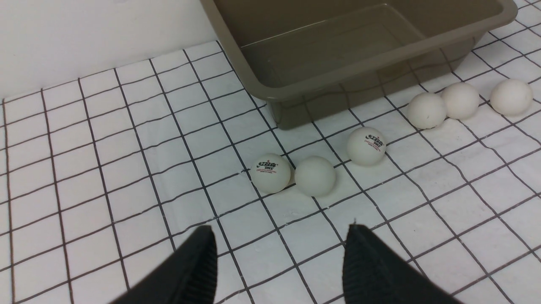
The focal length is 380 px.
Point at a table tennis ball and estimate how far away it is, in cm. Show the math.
Position in the image: (367, 144)
Opposite edges: (346, 146), (386, 146)
Size in pixels = 386 − 346 = 40 px
Actual size ≈ 3.8 cm
Depth = focal length × actual size / size in pixels = 380 × 3.8 / 40 = 36.1 cm
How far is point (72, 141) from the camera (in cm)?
44.3
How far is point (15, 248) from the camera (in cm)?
36.4
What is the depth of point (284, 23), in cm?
52.9
